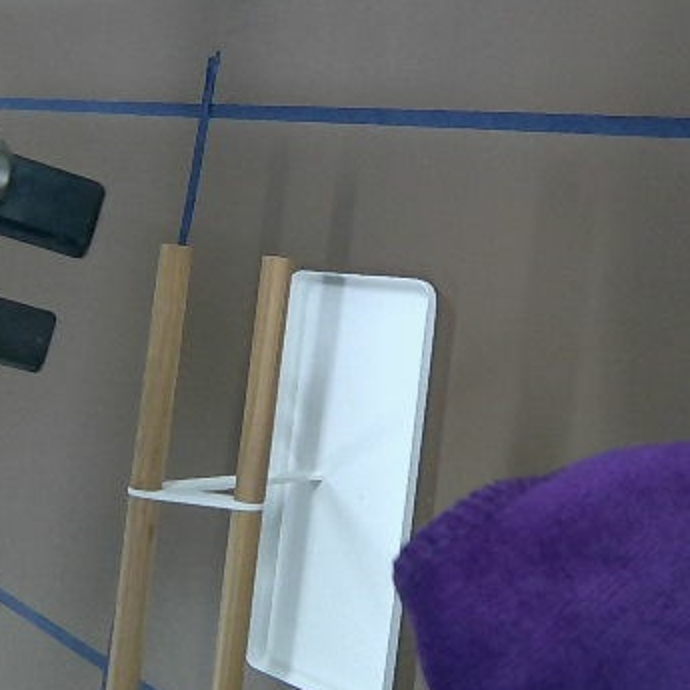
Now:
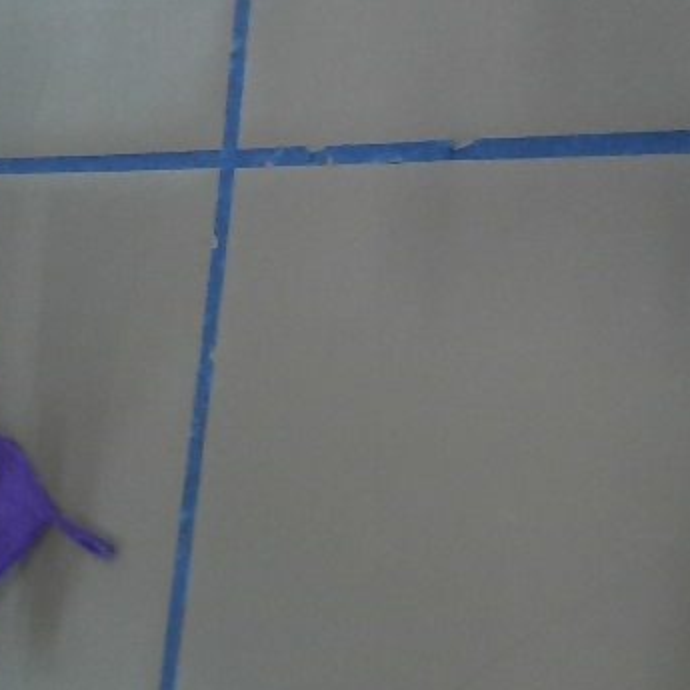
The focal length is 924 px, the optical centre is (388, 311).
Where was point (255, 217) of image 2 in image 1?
out of view
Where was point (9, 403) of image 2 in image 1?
[483, 386]
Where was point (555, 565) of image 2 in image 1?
out of view
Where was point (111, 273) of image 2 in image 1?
[631, 255]
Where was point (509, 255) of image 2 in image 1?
out of view
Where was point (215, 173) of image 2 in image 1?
out of view
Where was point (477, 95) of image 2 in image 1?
out of view
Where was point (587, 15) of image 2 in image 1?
out of view
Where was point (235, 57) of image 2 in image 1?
out of view
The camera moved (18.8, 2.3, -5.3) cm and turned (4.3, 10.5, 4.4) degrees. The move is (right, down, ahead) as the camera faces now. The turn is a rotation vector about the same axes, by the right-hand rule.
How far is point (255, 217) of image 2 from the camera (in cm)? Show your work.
In image 1: out of view, so can't triangulate
Depth ≈ 47.5 cm
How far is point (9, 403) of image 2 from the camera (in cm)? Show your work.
In image 1: (483, 386)
Lens distortion: small
Corrected for the turn = (483, 386) rotated by (-4.3, -10.5, -4.4) degrees = (322, 455)
Parallax in x = 322 − 9 = 313 px
Pixels from centre = 322 − 388 = -66 px
Depth = (focal length × move right − pixels from centre × move ahead) / parallax = (924 × 18.8 − (-66) × (-5.3)) / 313 = (17371.2 − 349.8) / 313 = 17021.4 / 313 = 54.4 cm
